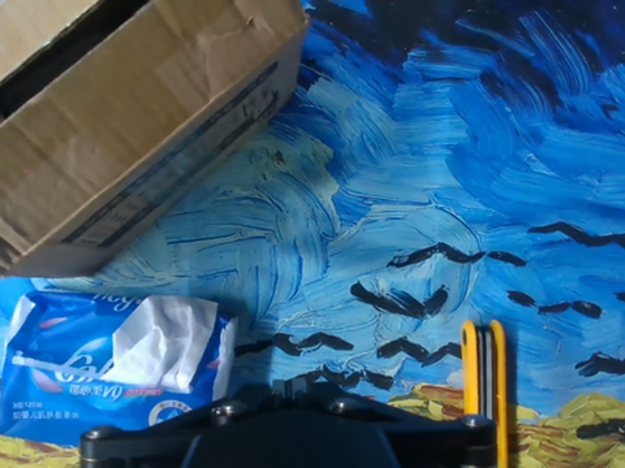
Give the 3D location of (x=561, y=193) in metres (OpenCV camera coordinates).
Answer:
(0.184, -0.030, 0.441)

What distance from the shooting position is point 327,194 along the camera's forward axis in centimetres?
43.4

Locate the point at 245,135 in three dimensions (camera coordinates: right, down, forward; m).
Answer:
(-0.046, -0.068, 0.406)

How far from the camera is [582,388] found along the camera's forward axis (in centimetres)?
43.3

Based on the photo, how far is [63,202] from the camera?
0.281 m

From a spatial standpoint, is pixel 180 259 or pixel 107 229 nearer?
pixel 107 229

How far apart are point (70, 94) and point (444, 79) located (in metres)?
0.280

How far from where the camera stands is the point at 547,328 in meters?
0.434

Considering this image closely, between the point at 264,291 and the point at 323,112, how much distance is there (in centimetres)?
14.0

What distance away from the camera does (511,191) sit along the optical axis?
43.9 centimetres

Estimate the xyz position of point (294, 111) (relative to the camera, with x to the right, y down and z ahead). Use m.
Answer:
(-0.013, -0.091, 0.437)

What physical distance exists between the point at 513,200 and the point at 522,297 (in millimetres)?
71

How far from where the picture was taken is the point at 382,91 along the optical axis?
44.0 centimetres

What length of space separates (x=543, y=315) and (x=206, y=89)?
0.295 meters

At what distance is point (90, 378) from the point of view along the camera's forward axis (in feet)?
1.235

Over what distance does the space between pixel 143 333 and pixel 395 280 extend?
18.0 cm

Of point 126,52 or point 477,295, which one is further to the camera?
point 477,295

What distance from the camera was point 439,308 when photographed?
0.432 metres

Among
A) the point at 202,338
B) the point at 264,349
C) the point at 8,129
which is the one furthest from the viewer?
the point at 264,349

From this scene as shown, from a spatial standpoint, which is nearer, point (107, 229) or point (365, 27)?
point (107, 229)

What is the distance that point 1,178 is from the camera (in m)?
0.264

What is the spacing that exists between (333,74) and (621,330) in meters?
0.282

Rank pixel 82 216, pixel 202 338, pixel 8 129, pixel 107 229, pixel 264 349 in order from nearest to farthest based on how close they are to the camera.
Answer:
pixel 8 129 < pixel 82 216 < pixel 107 229 < pixel 202 338 < pixel 264 349
